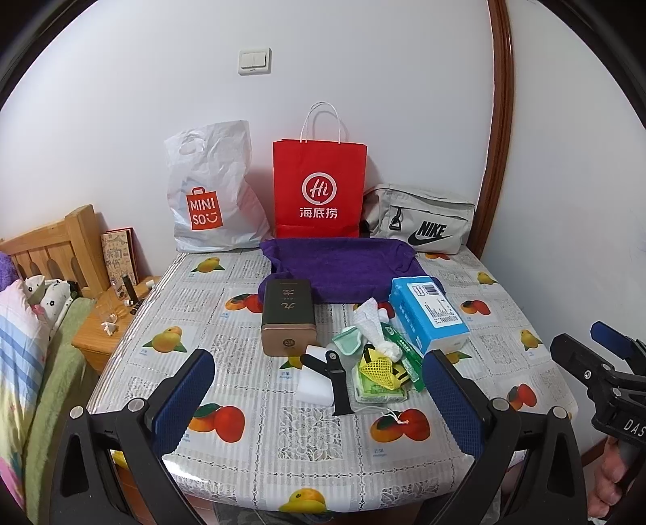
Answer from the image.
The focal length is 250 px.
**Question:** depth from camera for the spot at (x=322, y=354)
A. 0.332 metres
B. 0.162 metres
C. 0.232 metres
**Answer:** A. 0.332 metres

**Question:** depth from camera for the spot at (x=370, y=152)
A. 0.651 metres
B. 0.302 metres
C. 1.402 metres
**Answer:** A. 0.651 metres

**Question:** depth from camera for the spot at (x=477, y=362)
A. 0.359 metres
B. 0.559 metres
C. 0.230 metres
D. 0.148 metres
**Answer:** A. 0.359 metres

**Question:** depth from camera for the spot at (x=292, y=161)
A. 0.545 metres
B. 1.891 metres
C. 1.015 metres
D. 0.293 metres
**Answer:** A. 0.545 metres

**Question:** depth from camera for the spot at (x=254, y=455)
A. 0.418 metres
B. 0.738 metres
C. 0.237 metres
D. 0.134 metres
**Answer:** C. 0.237 metres

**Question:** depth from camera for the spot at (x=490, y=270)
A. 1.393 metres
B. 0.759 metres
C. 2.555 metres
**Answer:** B. 0.759 metres

